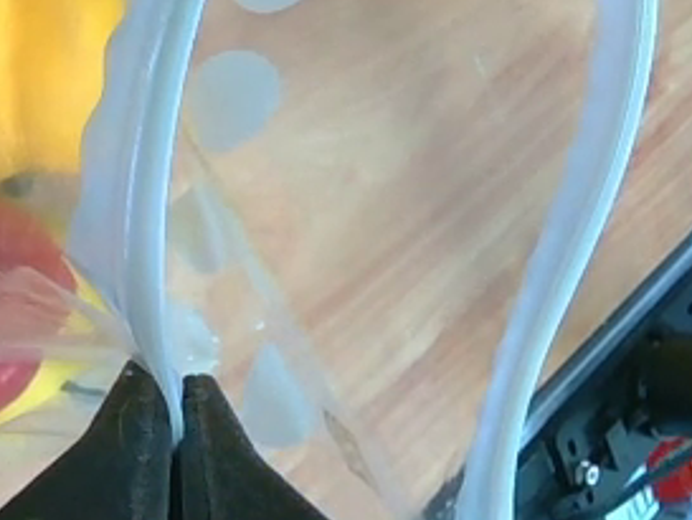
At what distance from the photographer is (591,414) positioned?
0.60m

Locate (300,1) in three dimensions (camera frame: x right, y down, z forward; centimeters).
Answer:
(-2.1, -11.6, 44.8)

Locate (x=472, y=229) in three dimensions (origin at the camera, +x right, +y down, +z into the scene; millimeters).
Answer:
(64, -16, 535)

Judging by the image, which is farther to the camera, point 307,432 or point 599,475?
point 599,475

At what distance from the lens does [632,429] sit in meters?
0.63

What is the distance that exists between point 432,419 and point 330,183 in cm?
13.8

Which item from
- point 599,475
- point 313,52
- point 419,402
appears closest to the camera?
point 313,52

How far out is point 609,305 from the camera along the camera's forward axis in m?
0.62

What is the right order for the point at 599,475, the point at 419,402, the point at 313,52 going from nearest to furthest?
the point at 313,52, the point at 419,402, the point at 599,475

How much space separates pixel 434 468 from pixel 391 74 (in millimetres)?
200

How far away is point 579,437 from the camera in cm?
59.6

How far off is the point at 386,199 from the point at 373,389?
9.2 cm

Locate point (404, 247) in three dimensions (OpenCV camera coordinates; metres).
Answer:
(0.027, -0.006, 0.500)

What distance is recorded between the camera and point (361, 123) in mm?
478

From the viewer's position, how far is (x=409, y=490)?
51.1 cm

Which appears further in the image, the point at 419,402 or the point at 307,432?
the point at 419,402

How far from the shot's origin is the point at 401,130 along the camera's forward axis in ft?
1.63

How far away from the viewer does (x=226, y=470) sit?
0.325 ft

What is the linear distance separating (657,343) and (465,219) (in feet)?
0.57

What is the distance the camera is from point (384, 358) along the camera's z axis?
0.49 metres

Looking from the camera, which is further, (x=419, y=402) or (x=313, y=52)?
(x=419, y=402)

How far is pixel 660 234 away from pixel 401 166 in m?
0.23

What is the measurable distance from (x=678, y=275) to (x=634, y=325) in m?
0.06
